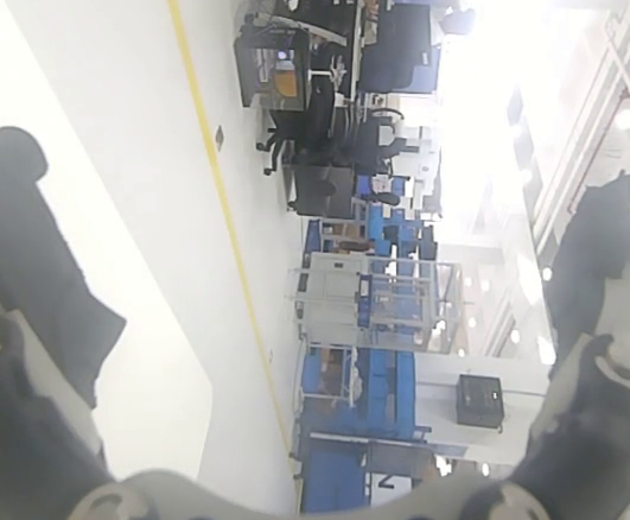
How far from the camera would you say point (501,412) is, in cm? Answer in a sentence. The camera sees point (501,412) at a depth of 566.2 centimeters.
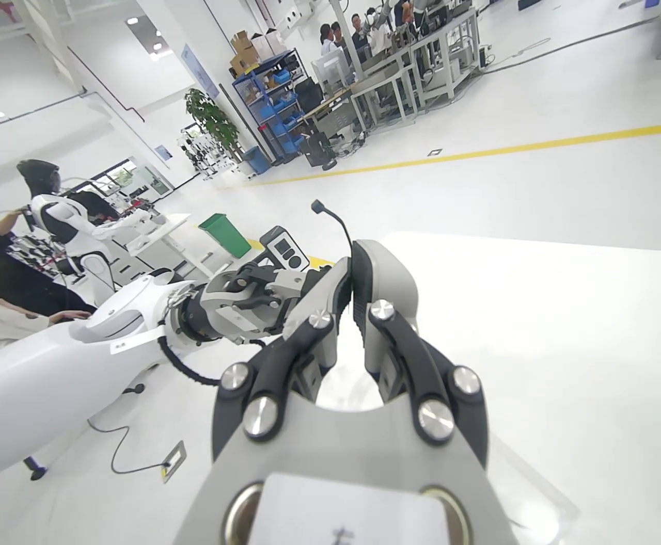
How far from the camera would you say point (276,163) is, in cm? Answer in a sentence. The camera sees point (276,163) at a depth of 521.0 centimeters.
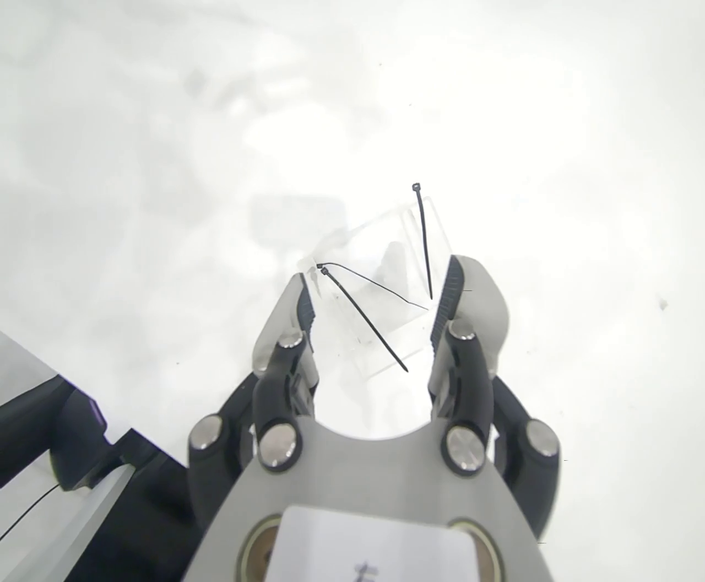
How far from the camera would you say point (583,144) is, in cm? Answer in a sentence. The camera sees point (583,144) at a depth of 19.7 centimeters.
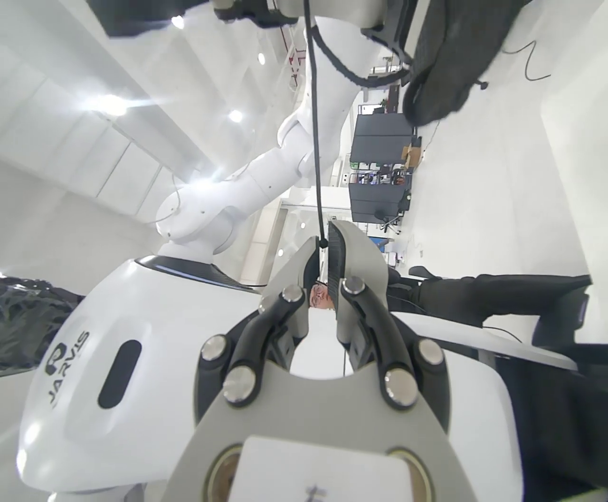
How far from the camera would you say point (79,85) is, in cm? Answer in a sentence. The camera sees point (79,85) at a depth of 278.8 centimeters.
